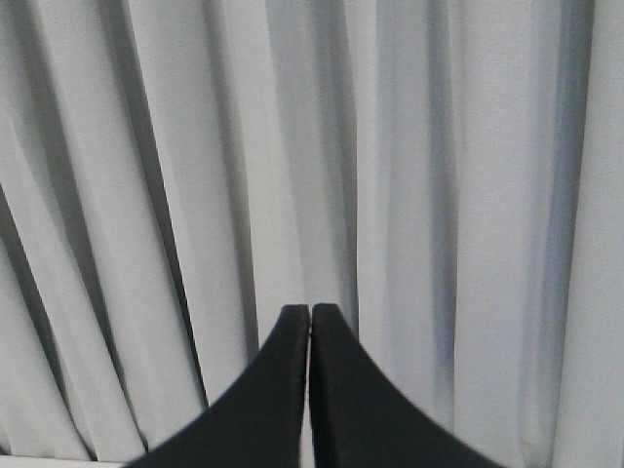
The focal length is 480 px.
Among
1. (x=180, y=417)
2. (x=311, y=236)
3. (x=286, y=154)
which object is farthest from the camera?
(x=180, y=417)

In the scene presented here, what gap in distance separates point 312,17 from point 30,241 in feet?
1.373

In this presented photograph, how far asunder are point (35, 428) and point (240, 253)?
1.530ft

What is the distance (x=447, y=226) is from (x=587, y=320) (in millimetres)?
179

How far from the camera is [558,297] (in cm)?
55.9

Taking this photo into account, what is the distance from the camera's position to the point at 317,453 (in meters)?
0.098

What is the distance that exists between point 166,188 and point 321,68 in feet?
0.711

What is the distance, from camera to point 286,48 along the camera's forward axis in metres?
0.474

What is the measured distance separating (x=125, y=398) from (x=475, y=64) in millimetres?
647

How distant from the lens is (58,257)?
589 mm

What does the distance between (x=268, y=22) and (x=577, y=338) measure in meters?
0.474

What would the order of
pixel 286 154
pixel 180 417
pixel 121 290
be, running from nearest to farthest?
1. pixel 286 154
2. pixel 121 290
3. pixel 180 417

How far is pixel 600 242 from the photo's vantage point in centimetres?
49.5

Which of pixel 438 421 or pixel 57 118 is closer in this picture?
pixel 57 118

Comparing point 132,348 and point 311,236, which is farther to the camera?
point 132,348

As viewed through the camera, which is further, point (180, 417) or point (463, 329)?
point (180, 417)

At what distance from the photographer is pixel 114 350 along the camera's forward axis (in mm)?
689

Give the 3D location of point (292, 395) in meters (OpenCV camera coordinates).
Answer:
(-0.003, 0.027, 0.075)

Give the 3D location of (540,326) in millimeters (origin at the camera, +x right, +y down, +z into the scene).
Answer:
(275, 123, 574)

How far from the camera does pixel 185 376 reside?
0.665 m

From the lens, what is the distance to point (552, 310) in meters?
0.567

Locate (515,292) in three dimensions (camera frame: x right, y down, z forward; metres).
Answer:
(0.224, 0.076, 0.526)

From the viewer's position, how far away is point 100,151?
541 millimetres
